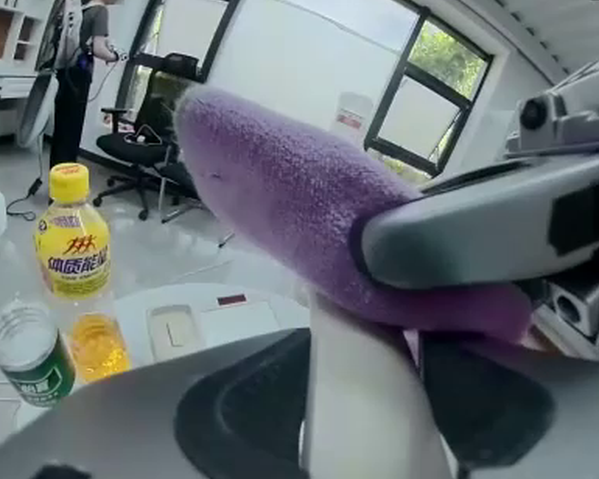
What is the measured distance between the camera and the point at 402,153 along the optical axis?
2168mm

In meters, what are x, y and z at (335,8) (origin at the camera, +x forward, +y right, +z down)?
(1.604, 0.198, -2.170)

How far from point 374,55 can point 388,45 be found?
181 mm

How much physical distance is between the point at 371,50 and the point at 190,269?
2390mm

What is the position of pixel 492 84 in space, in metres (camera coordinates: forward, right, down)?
(1.534, 1.881, -1.585)

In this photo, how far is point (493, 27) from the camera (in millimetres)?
1199

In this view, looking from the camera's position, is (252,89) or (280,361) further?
(252,89)

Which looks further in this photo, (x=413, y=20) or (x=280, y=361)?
(x=413, y=20)

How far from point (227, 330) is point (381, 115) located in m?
2.348

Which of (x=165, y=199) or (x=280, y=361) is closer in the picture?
(x=280, y=361)

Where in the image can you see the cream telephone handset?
(367, 434)

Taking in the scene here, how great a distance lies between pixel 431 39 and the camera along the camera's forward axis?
1.614 m

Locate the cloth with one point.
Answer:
(288,192)

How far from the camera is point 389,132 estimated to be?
6.960 ft

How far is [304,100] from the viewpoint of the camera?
2035mm

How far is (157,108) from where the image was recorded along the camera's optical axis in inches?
66.77

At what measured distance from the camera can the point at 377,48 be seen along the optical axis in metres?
1.743

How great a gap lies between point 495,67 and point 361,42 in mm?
1490

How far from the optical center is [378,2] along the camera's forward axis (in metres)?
1.519
